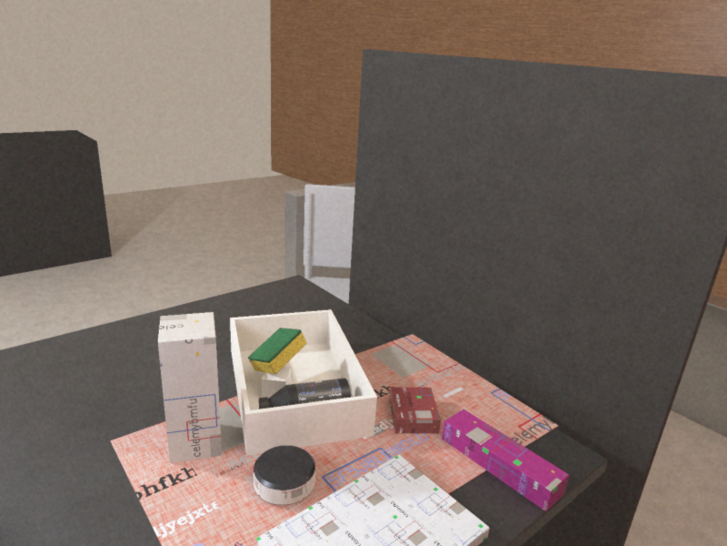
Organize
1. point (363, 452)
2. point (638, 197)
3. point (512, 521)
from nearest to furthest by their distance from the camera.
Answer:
point (512, 521) < point (363, 452) < point (638, 197)

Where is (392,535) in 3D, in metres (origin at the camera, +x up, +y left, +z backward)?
(-0.325, -0.036, -0.671)

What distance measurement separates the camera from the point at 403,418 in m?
0.87

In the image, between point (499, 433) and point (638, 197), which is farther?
point (638, 197)

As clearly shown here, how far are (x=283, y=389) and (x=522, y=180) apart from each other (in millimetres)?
616

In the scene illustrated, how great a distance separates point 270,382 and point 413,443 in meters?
0.26

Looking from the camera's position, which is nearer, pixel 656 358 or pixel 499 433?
pixel 499 433

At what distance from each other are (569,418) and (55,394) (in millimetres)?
967

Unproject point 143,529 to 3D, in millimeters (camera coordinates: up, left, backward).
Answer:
(-321, 277, -680)

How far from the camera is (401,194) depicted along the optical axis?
1.35m

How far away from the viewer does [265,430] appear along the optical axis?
80.0 centimetres

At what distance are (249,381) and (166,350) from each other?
28.4cm

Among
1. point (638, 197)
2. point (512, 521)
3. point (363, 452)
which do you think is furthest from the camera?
point (638, 197)

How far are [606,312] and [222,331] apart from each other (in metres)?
0.76

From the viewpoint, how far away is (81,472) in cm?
75.9

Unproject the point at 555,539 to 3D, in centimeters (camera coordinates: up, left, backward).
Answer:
(-59.1, -42.7, -120.2)

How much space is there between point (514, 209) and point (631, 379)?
1.271 feet

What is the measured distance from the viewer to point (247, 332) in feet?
3.46

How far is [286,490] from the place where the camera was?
0.71 meters

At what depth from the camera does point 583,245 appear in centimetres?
100.6

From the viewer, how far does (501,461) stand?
0.78 meters

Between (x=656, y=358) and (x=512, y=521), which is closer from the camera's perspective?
(x=512, y=521)

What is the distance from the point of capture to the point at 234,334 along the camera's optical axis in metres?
0.98
